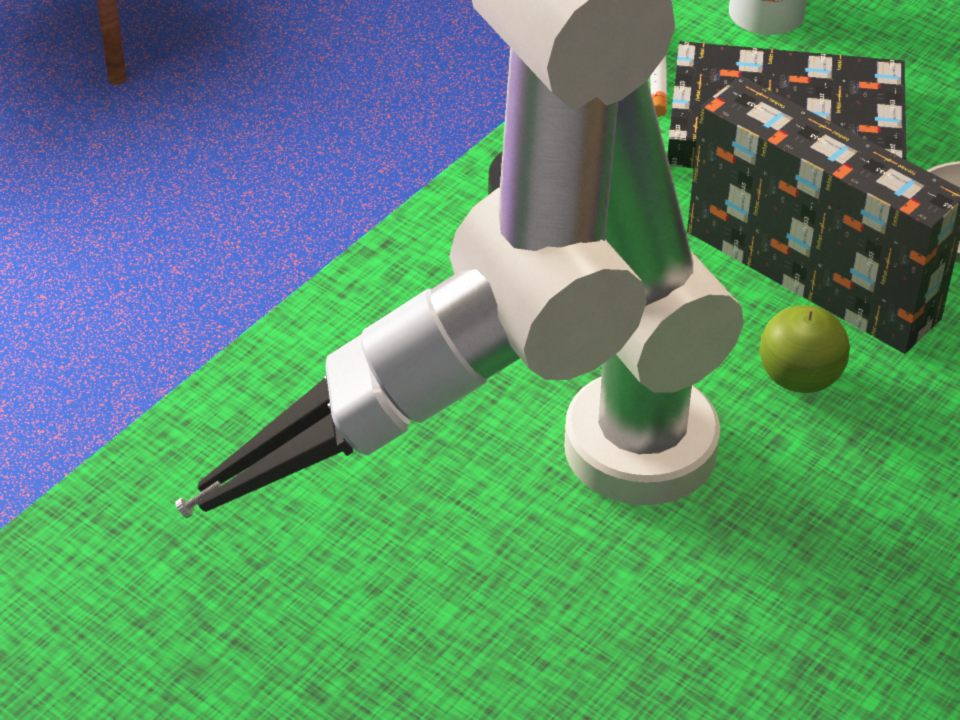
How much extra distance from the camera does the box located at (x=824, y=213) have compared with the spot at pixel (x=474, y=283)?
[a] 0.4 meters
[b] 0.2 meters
a
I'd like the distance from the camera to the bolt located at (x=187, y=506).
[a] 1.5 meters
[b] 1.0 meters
a
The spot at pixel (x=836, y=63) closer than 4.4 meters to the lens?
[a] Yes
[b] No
a
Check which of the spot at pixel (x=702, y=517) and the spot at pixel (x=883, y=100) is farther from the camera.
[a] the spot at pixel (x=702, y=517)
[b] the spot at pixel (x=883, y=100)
b
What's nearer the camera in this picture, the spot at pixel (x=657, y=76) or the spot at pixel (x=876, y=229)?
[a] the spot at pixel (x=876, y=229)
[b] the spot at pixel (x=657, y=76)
a
